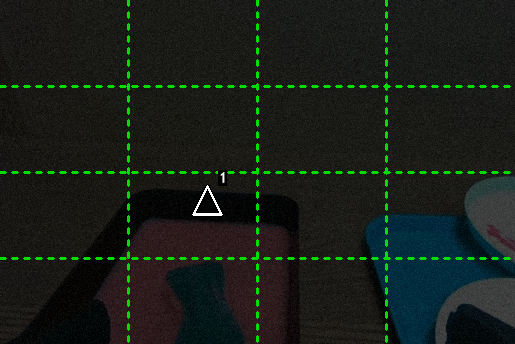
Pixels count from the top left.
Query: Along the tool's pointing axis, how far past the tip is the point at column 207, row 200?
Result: roughly 285 mm
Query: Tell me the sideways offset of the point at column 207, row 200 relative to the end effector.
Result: left by 81 mm
